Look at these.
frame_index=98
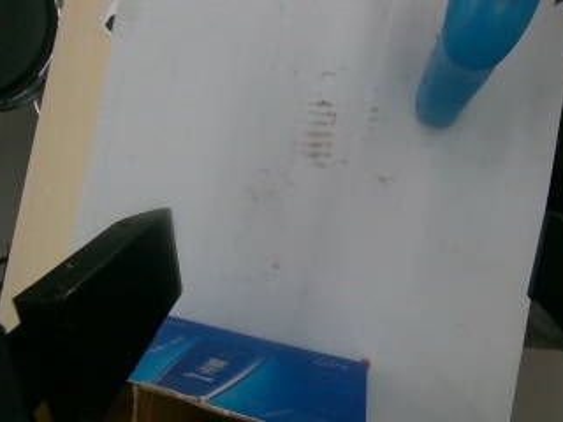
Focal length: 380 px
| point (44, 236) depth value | 49.2 cm |
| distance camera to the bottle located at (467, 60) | 24.0 cm |
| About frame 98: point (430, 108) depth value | 34.6 cm |
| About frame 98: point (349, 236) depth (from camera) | 39.4 cm |
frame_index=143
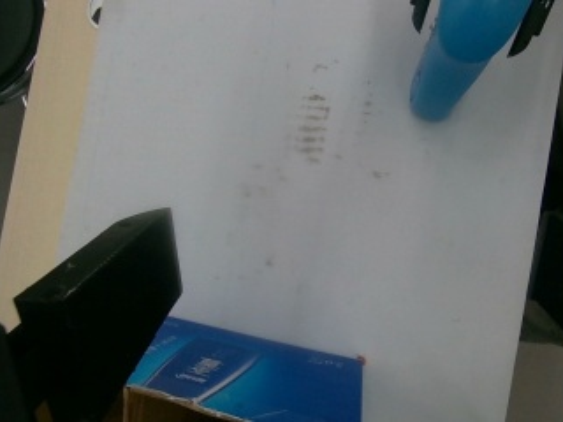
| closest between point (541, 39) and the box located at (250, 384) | the box located at (250, 384) |
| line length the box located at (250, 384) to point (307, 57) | 32.1 cm |
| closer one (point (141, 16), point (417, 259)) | point (417, 259) |
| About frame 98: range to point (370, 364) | 38.1 cm |
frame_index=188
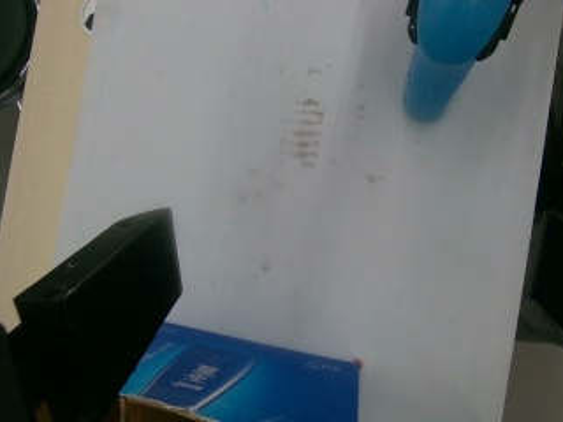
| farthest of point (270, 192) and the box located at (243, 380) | point (270, 192) |
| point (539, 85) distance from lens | 35.9 cm |
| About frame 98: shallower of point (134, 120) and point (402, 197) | point (402, 197) |
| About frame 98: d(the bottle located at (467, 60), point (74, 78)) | 46.3 cm |
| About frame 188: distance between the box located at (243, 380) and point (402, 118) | 28.8 cm |
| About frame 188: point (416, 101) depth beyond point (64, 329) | 27.5 cm |
